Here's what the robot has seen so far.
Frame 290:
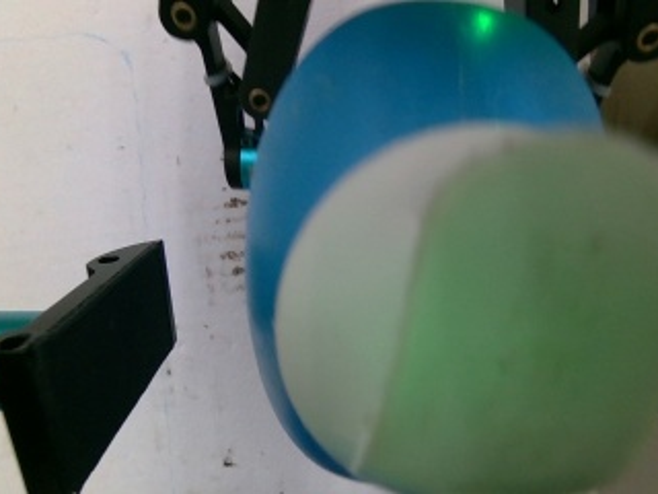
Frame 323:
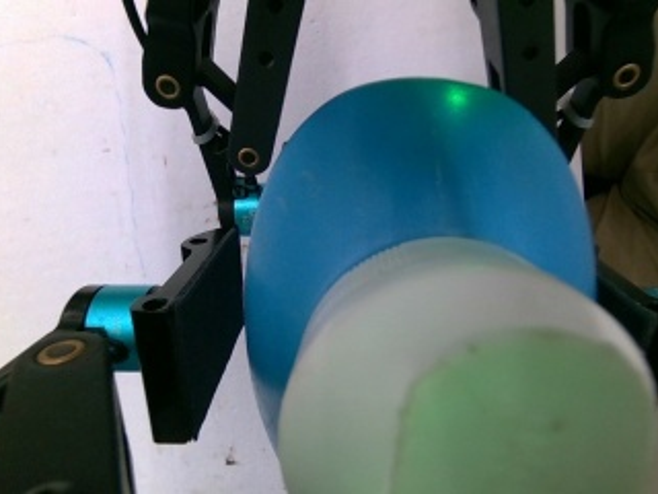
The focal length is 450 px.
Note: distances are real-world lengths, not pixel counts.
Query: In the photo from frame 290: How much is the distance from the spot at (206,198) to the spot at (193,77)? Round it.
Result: 3 inches
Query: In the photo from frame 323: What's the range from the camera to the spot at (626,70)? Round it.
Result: 4 inches
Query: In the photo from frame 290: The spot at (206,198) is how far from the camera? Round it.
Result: 12 inches
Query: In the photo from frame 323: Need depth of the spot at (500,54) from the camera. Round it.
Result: 3 inches
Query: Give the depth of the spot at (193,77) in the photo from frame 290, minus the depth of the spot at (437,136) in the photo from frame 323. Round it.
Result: 9 inches
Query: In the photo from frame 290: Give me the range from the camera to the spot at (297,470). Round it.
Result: 12 inches
